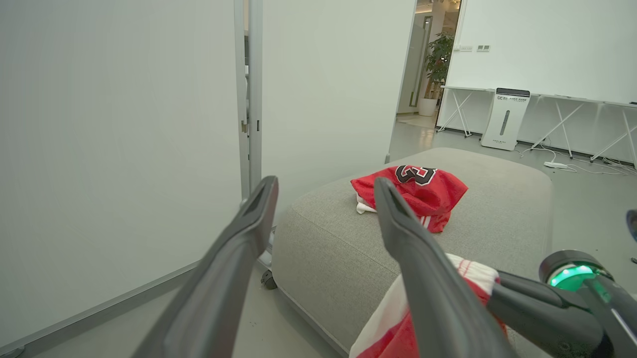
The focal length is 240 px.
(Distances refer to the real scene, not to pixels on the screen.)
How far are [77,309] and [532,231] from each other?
41.01 inches

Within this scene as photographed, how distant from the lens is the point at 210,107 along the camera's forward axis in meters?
0.63

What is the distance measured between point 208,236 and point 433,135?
10.789 feet

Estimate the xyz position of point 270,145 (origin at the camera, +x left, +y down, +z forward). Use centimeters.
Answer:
(16.0, -8.4, 80.9)

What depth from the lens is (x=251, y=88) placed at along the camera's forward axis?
706 millimetres

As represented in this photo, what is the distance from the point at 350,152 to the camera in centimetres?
116.8

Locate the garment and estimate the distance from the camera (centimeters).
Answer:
(418,192), 46.8 centimeters

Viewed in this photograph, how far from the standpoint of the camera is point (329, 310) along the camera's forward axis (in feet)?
1.58

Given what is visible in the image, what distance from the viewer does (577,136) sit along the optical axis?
8.111ft

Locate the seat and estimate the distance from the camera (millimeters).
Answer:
[498, 209], 583 millimeters

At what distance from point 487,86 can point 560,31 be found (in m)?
0.85

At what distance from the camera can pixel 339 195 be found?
1.988ft

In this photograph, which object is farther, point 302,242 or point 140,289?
point 140,289

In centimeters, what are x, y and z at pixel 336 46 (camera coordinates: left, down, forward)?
(-6.7, -46.5, 90.1)

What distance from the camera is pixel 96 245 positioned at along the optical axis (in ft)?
1.72

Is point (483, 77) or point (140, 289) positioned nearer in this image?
point (140, 289)

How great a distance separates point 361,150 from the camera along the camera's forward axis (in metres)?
1.24

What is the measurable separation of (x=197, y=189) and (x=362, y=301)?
0.51 metres

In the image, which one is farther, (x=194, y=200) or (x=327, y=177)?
(x=327, y=177)
